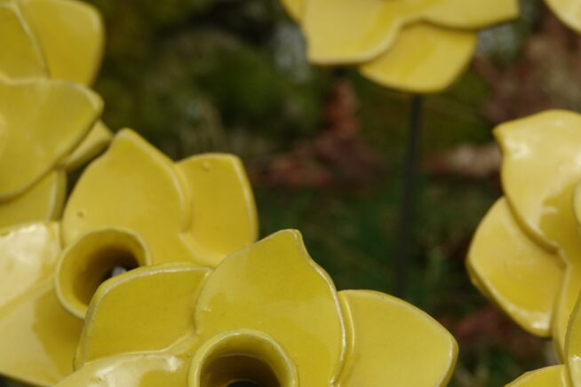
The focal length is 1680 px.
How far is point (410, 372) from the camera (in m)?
0.481
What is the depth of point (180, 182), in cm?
54.4
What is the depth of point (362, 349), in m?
0.489
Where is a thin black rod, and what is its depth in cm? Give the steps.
Position in the image: (409, 197)
Edges: (400, 296), (417, 94)
Apparent span = √((417 - 400)² + (296 - 94)²) = 203 px
Actual span ≈ 8.1 cm
Distance = focal length × actual span / apparent span = 1680 × 8.1 / 203 = 67.0 cm
